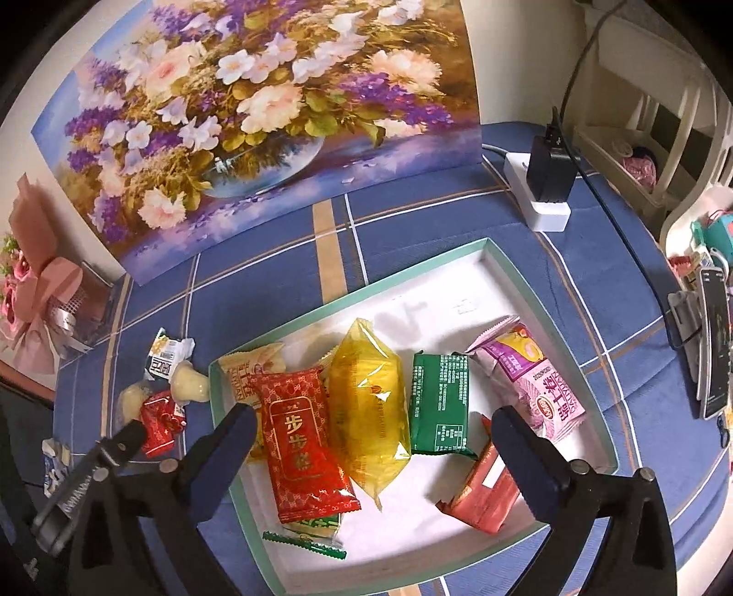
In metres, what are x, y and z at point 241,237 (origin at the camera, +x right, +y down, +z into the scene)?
(-0.181, -0.119, 0.351)

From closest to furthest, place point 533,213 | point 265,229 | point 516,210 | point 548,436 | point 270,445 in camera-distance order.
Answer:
1. point 548,436
2. point 270,445
3. point 533,213
4. point 516,210
5. point 265,229

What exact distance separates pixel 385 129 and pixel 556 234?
9.06 inches

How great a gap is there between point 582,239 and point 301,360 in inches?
12.96

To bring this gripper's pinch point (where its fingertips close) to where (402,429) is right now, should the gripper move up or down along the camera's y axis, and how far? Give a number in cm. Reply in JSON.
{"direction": "down", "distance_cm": 2.9}

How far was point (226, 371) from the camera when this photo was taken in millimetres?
219

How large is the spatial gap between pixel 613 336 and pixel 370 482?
0.824ft

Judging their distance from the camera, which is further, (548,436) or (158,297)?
(158,297)

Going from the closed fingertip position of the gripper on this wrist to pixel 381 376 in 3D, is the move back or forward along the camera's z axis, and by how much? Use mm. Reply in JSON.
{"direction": "forward", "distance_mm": 45}

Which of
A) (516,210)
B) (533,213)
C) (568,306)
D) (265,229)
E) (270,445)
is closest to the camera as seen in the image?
(270,445)

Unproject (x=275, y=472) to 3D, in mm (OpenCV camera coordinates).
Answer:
(-69, 108, 175)

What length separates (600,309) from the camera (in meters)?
0.209

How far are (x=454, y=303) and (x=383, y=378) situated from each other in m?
0.110

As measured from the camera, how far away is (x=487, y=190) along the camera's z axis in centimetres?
29.6

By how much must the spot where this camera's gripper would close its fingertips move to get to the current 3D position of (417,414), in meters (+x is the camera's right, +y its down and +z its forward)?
(0.031, 0.026, 0.053)

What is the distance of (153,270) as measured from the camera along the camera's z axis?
0.363 metres

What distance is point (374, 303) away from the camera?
25.2 centimetres

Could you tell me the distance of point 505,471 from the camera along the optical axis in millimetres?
157

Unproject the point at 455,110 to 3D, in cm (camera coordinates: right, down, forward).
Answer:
(10.2, -25.6, 25.9)

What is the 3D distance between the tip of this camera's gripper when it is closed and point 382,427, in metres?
0.043

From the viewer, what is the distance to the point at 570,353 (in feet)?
0.576

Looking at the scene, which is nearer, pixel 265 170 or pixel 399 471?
pixel 399 471

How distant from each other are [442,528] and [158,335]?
0.375 meters

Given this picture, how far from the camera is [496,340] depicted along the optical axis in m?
0.187

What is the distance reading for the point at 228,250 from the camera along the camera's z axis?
0.347 metres

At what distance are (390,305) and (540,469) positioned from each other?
0.666 feet
